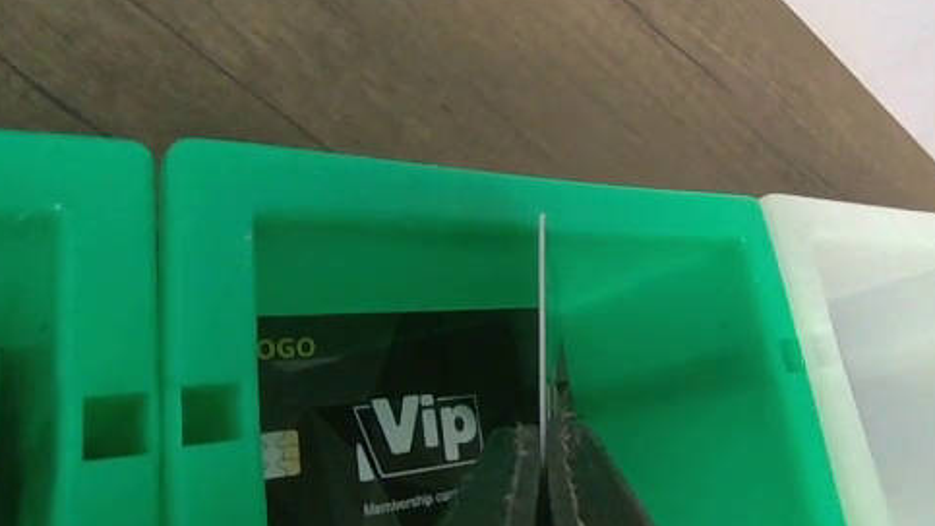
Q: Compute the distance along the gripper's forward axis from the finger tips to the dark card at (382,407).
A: about 55 mm
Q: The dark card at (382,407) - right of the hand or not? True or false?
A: false
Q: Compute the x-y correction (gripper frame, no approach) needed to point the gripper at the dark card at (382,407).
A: left 34 mm; down 37 mm
